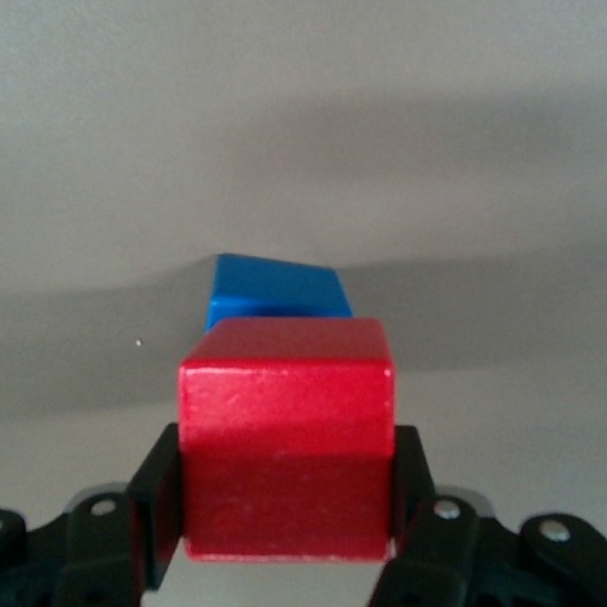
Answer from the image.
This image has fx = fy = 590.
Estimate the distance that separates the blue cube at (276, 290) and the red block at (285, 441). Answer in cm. around 8.1 cm
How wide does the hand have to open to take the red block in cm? around 5.1 cm
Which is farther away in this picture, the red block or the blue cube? the blue cube
